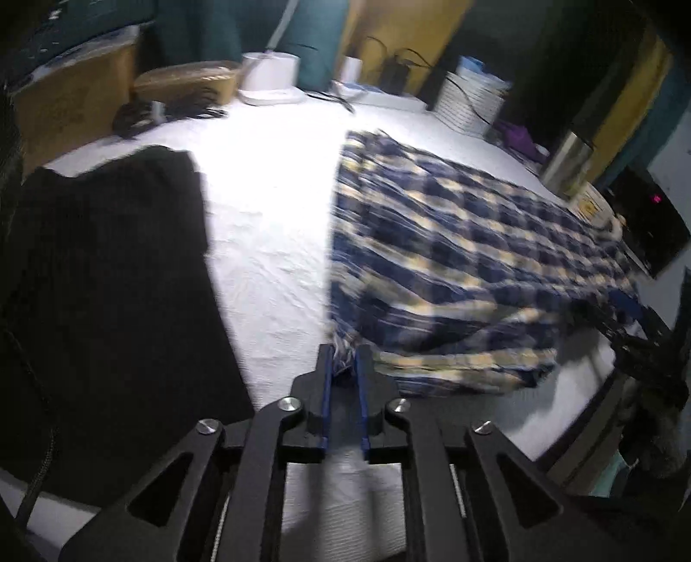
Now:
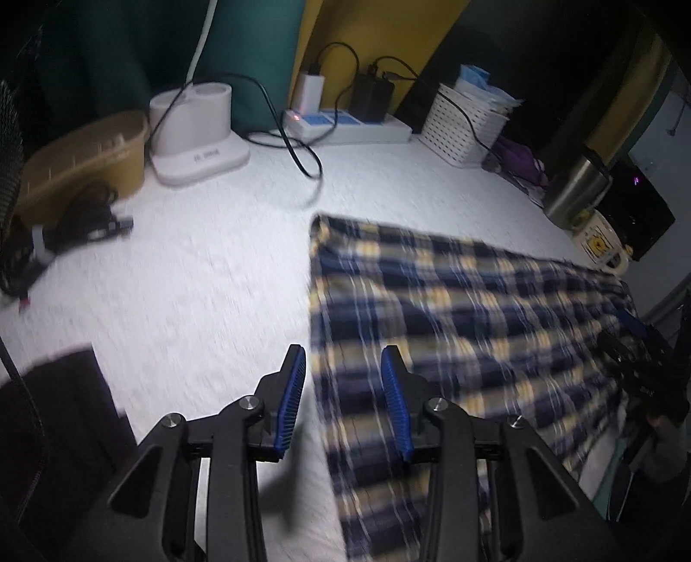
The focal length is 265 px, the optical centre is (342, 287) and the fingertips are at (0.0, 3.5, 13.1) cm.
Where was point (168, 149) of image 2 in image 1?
[251, 86]
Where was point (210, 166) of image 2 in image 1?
[280, 98]
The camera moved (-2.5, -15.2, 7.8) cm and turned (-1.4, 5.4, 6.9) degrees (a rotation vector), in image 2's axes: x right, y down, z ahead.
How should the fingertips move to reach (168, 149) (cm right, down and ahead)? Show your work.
In image 1: (251, 86)
Lens distortion: too large to triangulate
Estimated depth ≈ 19.7 cm
Right of the camera ≈ -17.6 cm
Down from the camera ≈ -13.9 cm
From the fingertips = (right, down, depth) - fingertips = (-17.6, -13.9, 19.7) - (0.0, 3.5, 13.1) = (-17.6, -17.4, 6.6) cm
Between the fingers? no
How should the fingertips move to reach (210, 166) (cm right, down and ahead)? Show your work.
In image 1: (280, 98)
Lens distortion: too large to triangulate
Estimated depth ≈ 21.0 cm
Right of the camera ≈ -12.6 cm
Down from the camera ≈ -11.5 cm
From the fingertips = (right, down, depth) - fingertips = (-12.6, -11.5, 21.0) - (0.0, 3.5, 13.1) = (-12.6, -15.0, 7.9) cm
Between the fingers? no
